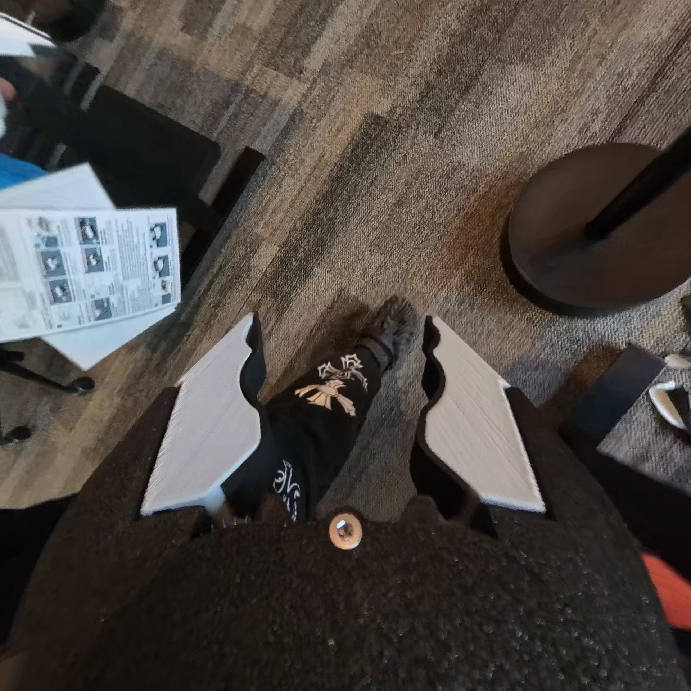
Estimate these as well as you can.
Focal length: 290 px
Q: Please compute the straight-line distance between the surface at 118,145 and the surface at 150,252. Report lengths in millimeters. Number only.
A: 236
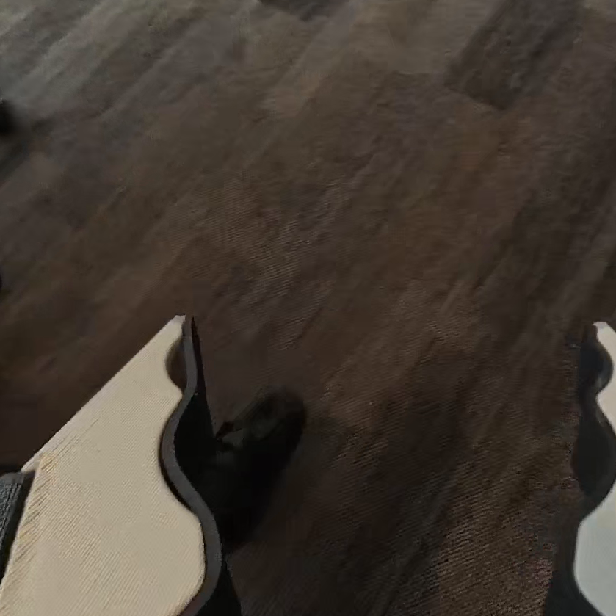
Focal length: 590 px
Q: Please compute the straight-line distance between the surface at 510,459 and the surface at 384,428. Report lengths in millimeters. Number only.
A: 221
